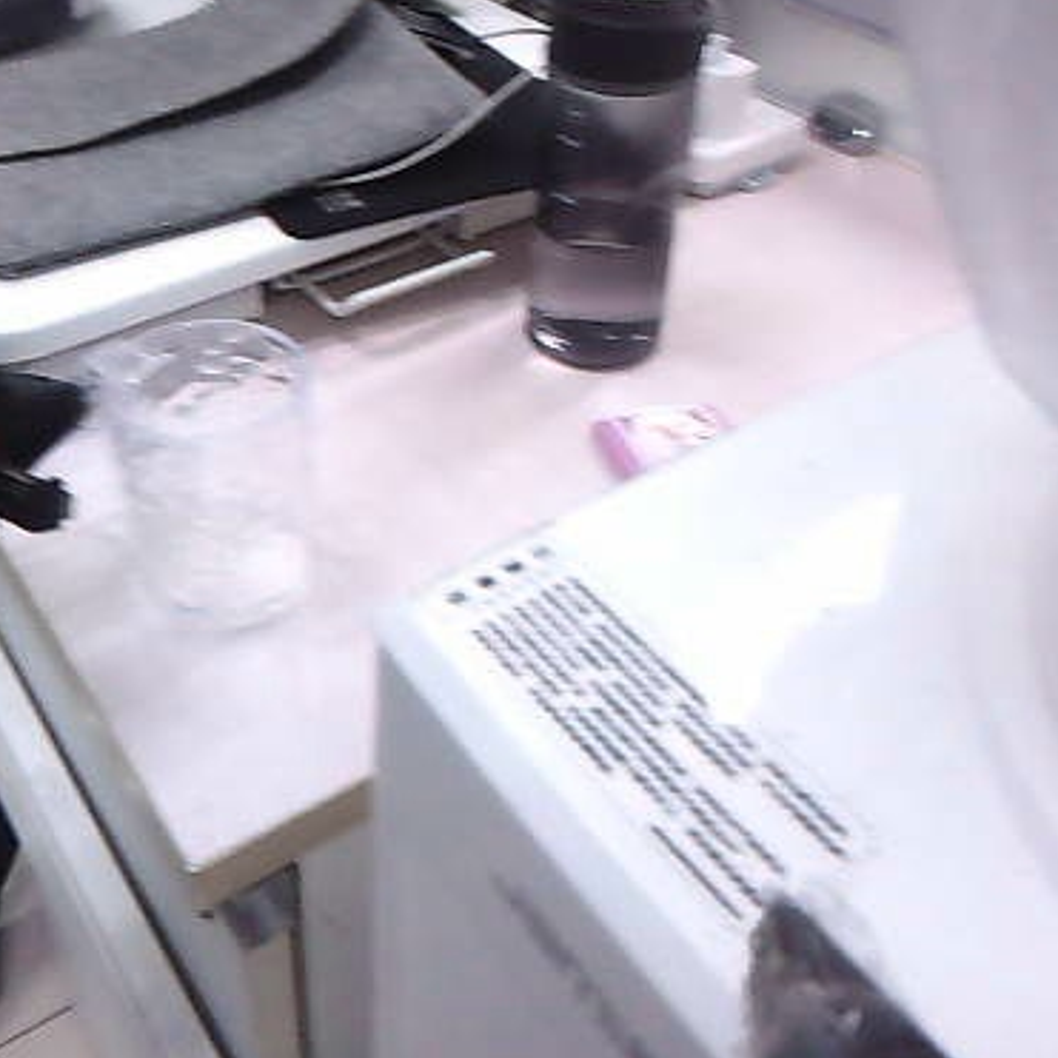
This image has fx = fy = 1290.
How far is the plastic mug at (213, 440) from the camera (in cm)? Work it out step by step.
Real size ≈ 12.0 cm
Opposite edges: (189, 324), (252, 622)
Apparent size = √((252 - 189)² + (622 - 324)²) = 305 px
Depth = focal length × real size / apparent size = 1290 × 12.0 / 305 = 50.8 cm
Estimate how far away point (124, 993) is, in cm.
63.2
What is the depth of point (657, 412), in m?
0.608
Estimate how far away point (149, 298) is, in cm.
60.3
